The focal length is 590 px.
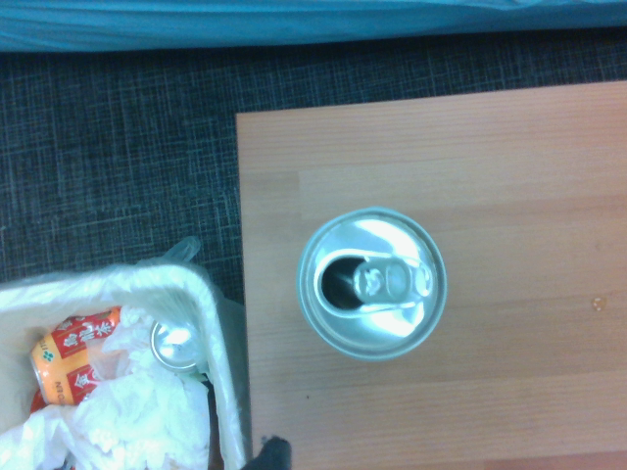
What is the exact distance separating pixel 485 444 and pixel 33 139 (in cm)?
79.9

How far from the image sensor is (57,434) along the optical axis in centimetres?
52.7

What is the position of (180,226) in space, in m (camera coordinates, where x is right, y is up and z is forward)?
(-0.193, 0.004, 0.856)

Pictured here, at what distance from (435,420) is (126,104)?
713 millimetres

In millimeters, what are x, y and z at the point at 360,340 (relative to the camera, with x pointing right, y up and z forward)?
(16, -41, 217)

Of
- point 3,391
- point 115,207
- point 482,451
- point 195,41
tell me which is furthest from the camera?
point 115,207

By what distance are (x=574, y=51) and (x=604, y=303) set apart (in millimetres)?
597

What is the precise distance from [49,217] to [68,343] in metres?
0.38

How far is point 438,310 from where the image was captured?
0.22m

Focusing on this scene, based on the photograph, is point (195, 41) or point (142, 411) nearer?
point (142, 411)

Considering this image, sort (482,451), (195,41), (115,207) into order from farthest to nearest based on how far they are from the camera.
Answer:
1. (115,207)
2. (195,41)
3. (482,451)

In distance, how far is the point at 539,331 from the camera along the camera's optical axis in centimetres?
35.0

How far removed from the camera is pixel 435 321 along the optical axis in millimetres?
218

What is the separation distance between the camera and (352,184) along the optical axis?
1.197 ft

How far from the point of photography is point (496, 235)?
35.7 cm

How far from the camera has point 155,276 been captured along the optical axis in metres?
0.45

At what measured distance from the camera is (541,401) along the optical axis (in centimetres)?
34.5

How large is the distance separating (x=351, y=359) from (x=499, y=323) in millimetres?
90

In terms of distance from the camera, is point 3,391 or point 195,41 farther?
point 195,41

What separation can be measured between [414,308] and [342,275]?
0.03 metres

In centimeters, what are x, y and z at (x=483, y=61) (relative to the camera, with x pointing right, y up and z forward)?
(23.7, 23.7, 84.2)

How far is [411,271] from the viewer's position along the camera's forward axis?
8.45 inches

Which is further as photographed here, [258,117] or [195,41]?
[195,41]
